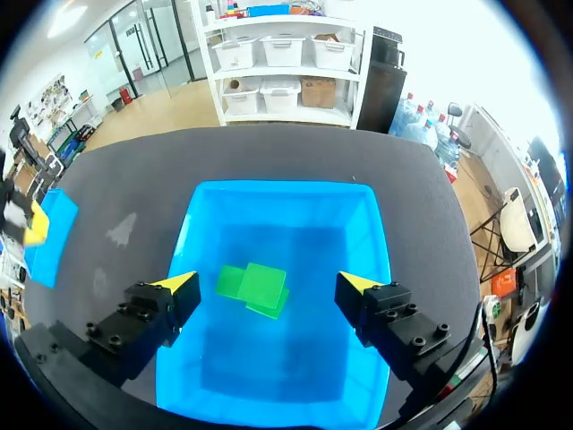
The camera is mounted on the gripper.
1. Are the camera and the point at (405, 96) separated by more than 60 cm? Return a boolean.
true
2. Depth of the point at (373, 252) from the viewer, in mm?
about 138 mm
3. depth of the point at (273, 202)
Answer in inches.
about 7.1 in
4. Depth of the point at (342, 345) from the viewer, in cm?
about 14.6 cm
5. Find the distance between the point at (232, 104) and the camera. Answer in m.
about 1.301 m
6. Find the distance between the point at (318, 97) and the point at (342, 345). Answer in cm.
about 155.2 cm
